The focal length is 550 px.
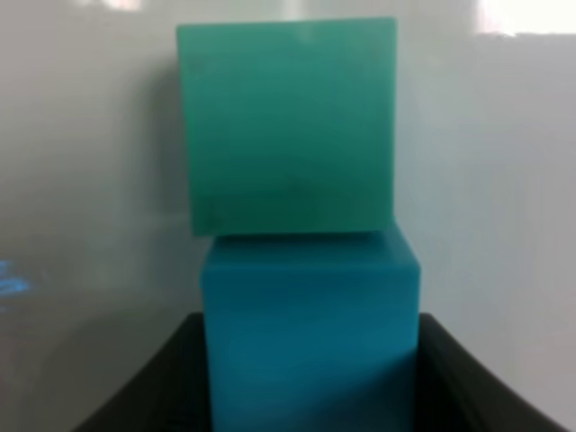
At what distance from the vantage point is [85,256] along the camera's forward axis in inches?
5.80

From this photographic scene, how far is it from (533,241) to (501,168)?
22 millimetres

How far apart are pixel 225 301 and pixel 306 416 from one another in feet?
0.094

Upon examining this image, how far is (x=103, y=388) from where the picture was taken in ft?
0.509

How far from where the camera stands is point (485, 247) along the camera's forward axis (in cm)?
14.9

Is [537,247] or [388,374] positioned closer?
[388,374]

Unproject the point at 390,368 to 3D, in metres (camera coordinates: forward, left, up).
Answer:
(0.107, -0.019, -0.029)

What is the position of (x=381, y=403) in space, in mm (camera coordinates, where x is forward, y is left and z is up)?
(109, -18, -37)

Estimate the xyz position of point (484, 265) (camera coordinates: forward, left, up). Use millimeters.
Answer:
(150, -53, -13)

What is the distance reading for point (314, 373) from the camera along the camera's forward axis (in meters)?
0.107

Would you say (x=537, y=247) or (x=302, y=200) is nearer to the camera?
(x=302, y=200)

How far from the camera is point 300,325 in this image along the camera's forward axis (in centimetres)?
10.4

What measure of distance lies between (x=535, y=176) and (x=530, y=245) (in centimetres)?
1.9

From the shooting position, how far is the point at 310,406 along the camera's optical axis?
0.355 feet

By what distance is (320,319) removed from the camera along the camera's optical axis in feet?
0.341

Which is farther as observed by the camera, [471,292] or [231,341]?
[471,292]

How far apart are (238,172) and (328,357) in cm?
4.0

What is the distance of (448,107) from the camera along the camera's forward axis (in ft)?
0.460

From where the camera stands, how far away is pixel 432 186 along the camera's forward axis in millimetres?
144

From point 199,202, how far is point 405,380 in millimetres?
53

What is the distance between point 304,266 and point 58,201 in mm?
77
